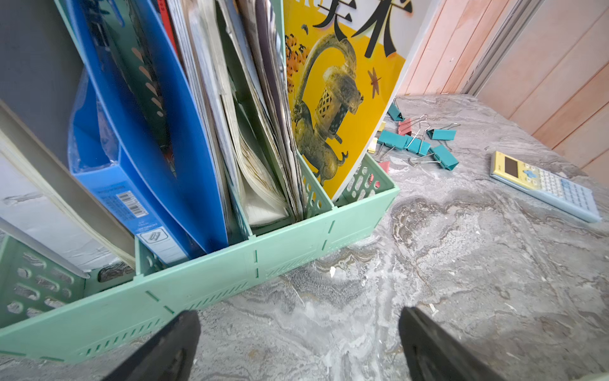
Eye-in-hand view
- forward distance from fingertips along the tool axis to the mint-green file holder near (x=264, y=261): 8.9 cm
- lateral correction for the mint-green file holder near (x=264, y=261): left
